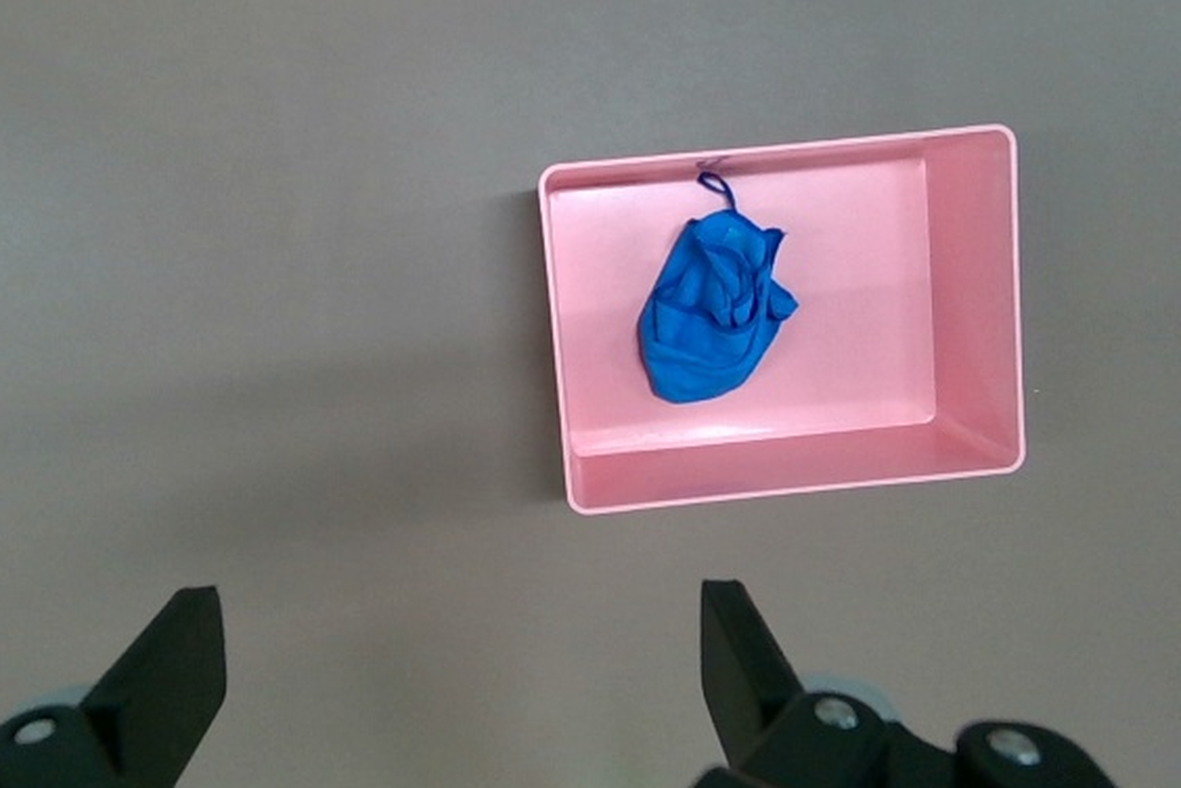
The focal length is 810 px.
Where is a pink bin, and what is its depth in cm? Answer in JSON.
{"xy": [890, 382], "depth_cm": 65.5}
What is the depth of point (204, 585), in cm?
67.2
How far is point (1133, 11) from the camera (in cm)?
62.6
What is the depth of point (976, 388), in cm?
60.4
